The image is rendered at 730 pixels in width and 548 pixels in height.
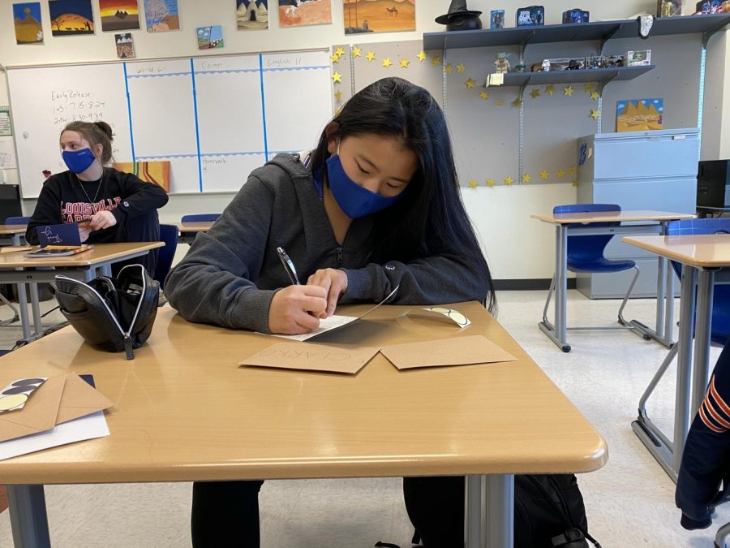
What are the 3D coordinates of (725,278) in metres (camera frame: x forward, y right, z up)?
(1.40, 0.98, -0.01)

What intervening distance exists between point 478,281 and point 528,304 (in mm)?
2987

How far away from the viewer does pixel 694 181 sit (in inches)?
149

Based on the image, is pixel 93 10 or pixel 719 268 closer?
pixel 719 268

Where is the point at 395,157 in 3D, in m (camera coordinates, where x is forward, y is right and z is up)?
(0.92, 0.05, 0.21)

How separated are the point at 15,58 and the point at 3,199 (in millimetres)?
1175

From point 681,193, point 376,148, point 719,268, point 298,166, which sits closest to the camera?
point 376,148

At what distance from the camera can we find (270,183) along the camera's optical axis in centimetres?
105

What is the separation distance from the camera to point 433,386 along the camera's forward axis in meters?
0.59

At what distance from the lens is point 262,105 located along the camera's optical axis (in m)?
4.22

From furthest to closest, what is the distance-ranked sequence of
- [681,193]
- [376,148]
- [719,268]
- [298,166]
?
[681,193]
[719,268]
[298,166]
[376,148]

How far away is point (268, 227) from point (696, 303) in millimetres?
1261

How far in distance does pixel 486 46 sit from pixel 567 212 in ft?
5.30

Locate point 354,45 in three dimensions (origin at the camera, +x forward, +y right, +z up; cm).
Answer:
(413, -9, 182)

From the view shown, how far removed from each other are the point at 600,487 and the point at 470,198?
120 inches

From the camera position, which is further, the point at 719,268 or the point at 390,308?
the point at 719,268

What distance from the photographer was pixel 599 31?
3836 millimetres

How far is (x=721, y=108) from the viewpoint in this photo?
400 cm

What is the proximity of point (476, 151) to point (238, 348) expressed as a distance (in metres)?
3.80

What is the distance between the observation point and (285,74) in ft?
13.7

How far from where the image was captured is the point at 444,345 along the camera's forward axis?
28.8 inches

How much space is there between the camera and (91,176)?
260 cm

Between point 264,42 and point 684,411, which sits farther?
point 264,42
